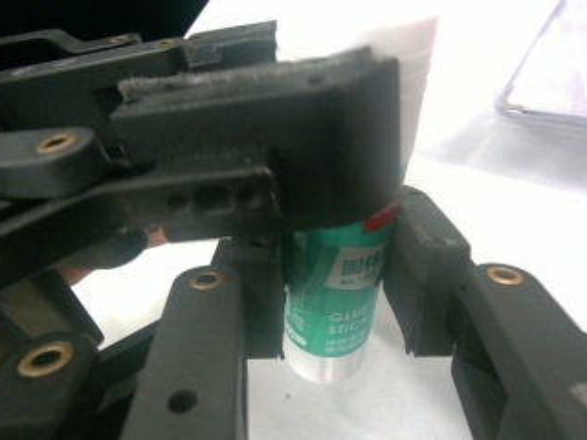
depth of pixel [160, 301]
~0.232 m.
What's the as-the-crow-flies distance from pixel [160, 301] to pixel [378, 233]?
~0.178 m.
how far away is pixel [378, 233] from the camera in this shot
~0.088 m.
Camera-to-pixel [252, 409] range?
~0.159 m.
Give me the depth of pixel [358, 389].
~0.135 m.
